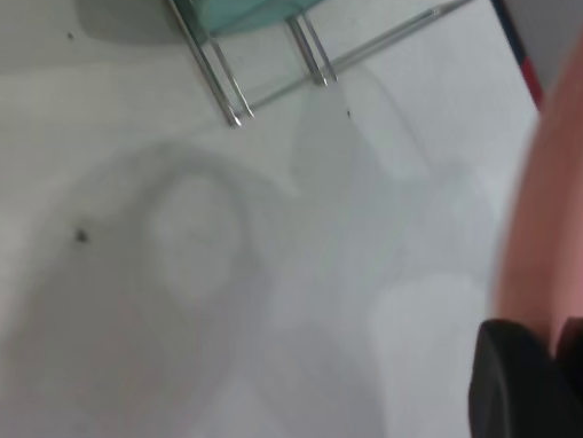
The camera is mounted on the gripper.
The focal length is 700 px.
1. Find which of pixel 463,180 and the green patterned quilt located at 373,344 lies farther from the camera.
I'd need a view that shows the green patterned quilt, and this one doesn't.
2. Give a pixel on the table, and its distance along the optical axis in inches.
71,273, 9.3 in
